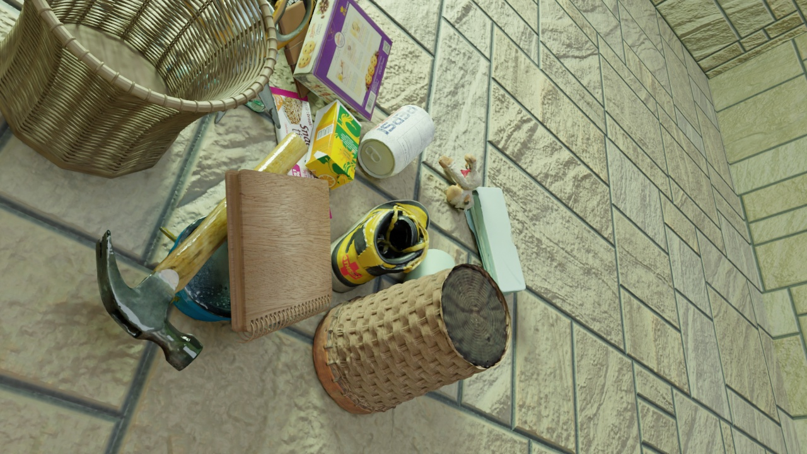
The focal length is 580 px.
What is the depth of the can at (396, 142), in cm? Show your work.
Endpoints: (362, 168), (431, 117)
Actual size: about 13.8 cm
Size in pixels = sqrt((431 - 362)^2 + (168 - 117)^2) = 86 px
Depth = focal length * actual size / size in pixels = 580 * 13.8 / 86 = 93.1 cm
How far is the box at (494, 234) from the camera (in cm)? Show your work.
Endpoints: (479, 187), (507, 293)
Actual size: about 19.8 cm
Size in pixels = sqrt((507 - 479)^2 + (293 - 187)^2) = 110 px
Depth = focal length * actual size / size in pixels = 580 * 19.8 / 110 = 104.4 cm
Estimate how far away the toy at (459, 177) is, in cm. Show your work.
Endpoints: (448, 156), (459, 209)
Actual size: about 9.6 cm
Size in pixels = sqrt((459 - 448)^2 + (209 - 156)^2) = 54 px
Depth = focal length * actual size / size in pixels = 580 * 9.6 / 54 = 103.1 cm
